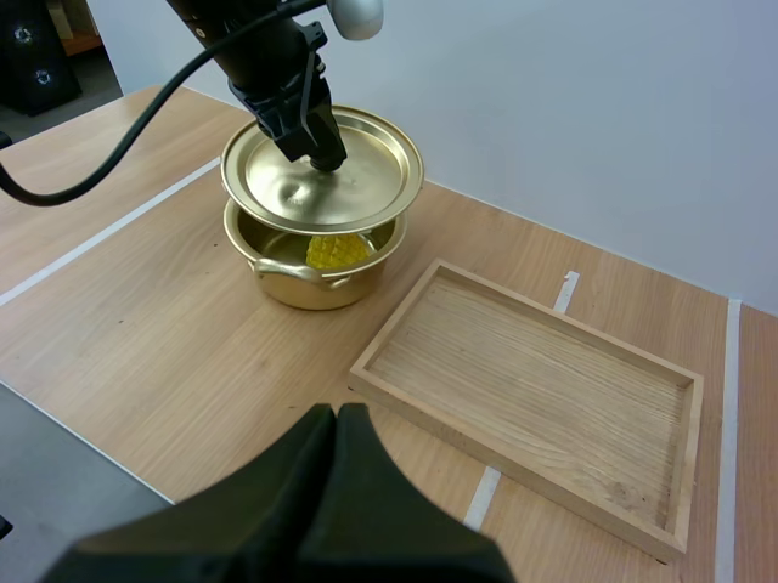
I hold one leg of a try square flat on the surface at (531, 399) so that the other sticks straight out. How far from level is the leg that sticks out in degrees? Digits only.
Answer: 90
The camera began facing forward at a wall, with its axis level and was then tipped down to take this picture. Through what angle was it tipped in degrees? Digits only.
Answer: 48
